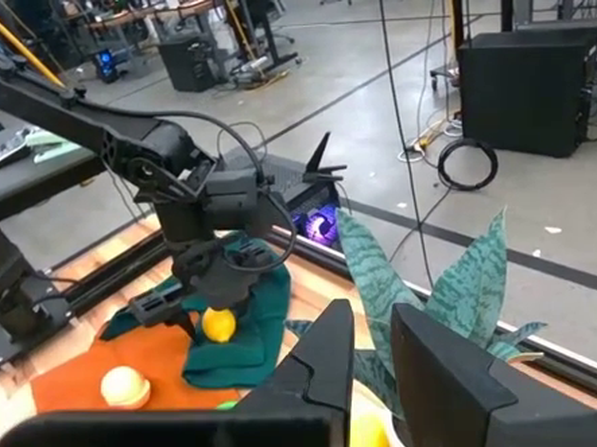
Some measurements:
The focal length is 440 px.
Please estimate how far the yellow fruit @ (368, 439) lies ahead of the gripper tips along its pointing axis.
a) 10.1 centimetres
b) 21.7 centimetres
b)
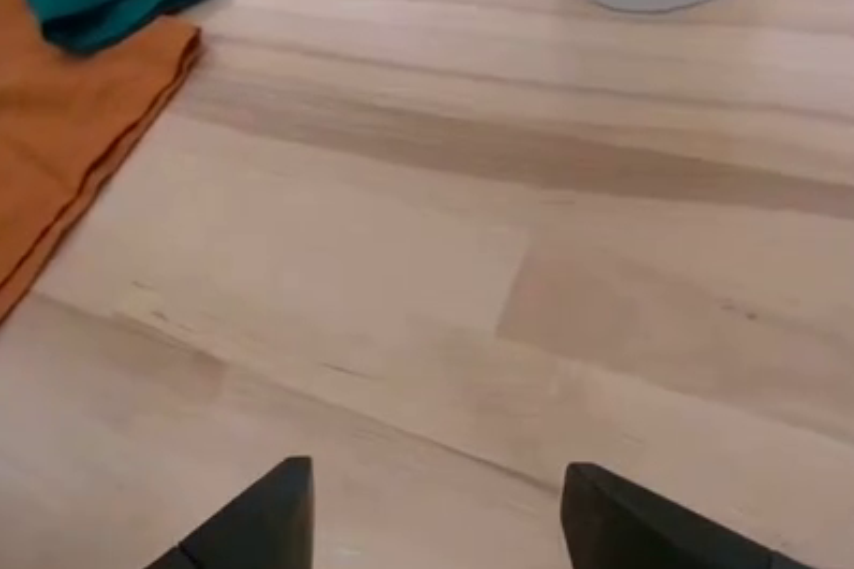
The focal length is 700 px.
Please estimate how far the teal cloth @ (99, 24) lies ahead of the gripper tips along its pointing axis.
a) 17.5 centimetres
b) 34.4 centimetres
b)
